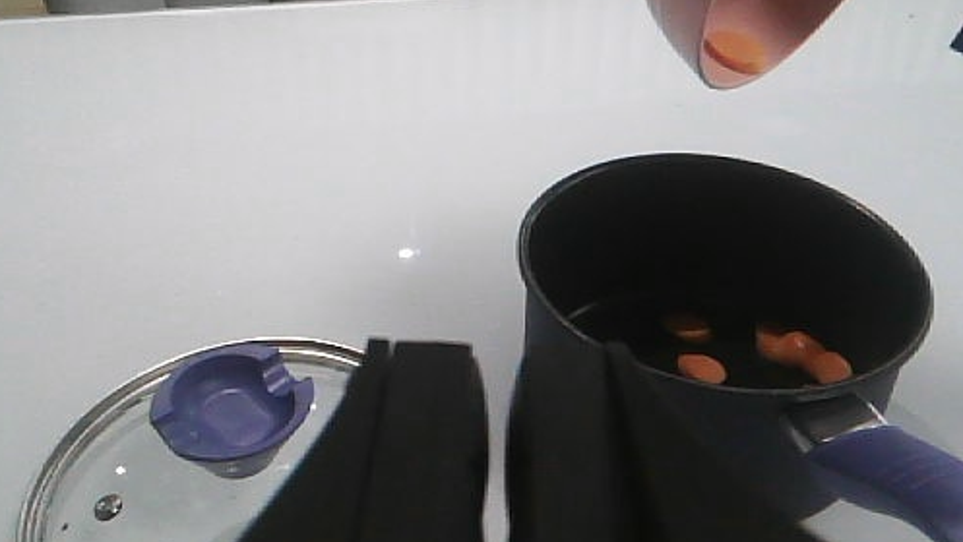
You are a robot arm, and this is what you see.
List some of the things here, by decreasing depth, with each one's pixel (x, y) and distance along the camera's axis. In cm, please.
orange food piece: [686, 326]; 49.5 cm
orange food piece: [795, 349]; 47.0 cm
orange food piece: [706, 368]; 46.4 cm
orange food piece: [828, 366]; 45.3 cm
orange food piece: [739, 51]; 37.2 cm

